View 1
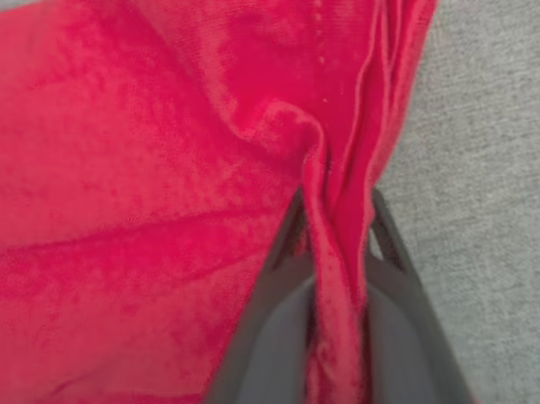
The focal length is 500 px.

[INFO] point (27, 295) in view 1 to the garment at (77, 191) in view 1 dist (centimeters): 2.7
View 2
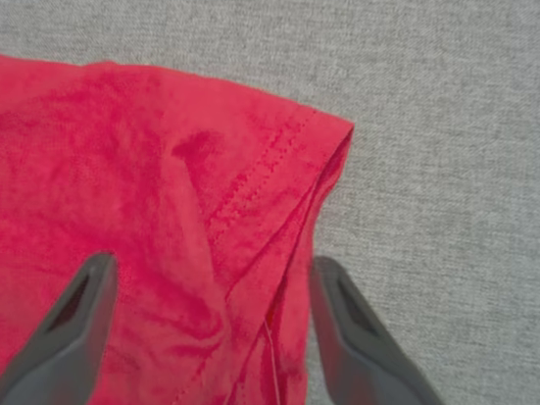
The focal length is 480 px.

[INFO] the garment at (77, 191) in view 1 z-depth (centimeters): 11.9
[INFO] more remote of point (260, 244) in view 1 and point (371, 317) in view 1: point (260, 244) in view 1
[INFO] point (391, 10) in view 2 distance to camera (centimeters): 17.7
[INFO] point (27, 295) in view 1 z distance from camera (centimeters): 12.3
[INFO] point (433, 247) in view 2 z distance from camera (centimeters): 16.0
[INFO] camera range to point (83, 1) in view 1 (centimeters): 11.8
